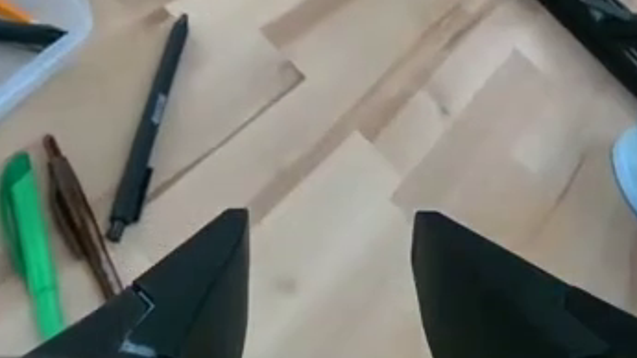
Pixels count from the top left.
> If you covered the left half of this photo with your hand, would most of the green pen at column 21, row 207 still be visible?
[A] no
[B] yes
A
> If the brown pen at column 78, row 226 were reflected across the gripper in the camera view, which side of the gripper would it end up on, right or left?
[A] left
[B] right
B
